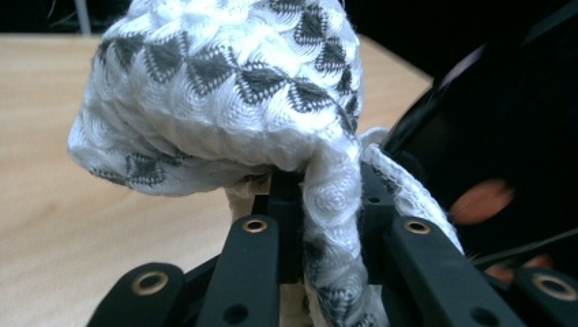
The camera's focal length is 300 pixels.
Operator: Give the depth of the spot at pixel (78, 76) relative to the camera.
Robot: 27.4 cm
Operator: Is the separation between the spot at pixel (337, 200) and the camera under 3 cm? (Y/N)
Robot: N
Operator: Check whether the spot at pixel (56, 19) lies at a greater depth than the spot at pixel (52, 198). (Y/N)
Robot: Y
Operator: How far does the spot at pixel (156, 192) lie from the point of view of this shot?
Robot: 8.4 cm
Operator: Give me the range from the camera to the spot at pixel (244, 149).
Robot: 7.0 cm
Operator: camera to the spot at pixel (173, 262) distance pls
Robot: 17.3 cm
